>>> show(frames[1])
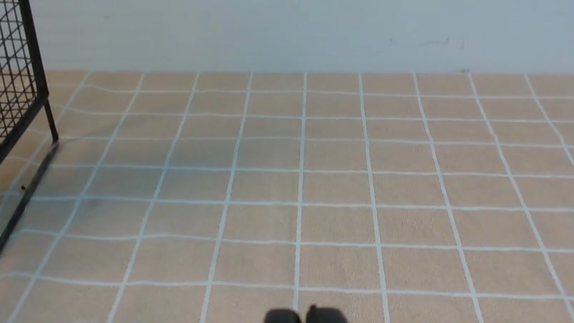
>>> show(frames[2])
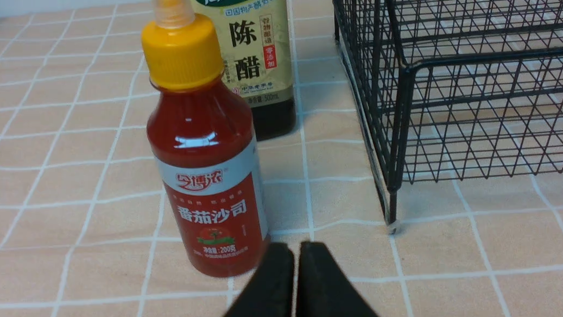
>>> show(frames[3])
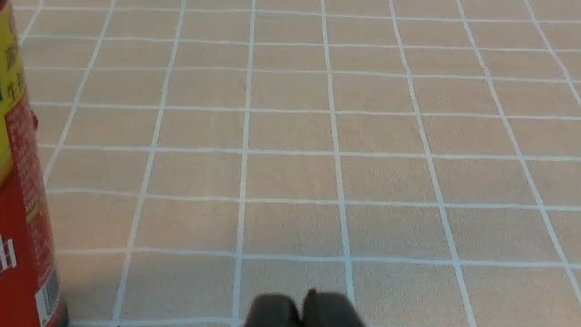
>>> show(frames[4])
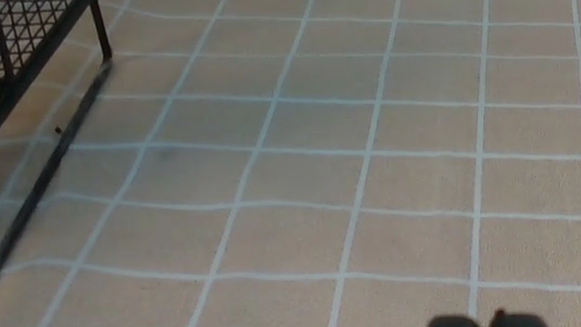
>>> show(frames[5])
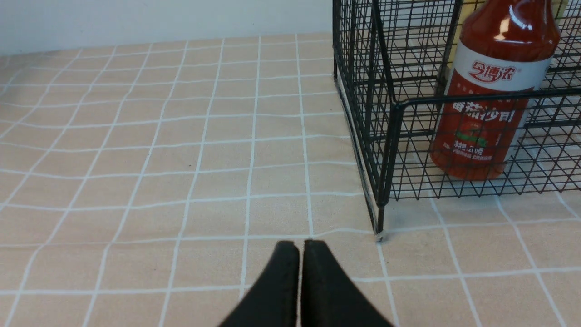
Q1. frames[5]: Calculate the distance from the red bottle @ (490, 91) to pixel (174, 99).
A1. 0.325m.

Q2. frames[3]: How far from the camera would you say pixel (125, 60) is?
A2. 0.496m.

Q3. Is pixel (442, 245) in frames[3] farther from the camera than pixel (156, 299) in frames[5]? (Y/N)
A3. Y.

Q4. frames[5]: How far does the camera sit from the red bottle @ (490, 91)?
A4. 0.233m.

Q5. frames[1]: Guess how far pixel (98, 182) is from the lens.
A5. 0.446m.

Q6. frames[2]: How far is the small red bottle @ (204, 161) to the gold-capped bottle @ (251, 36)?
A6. 0.118m.

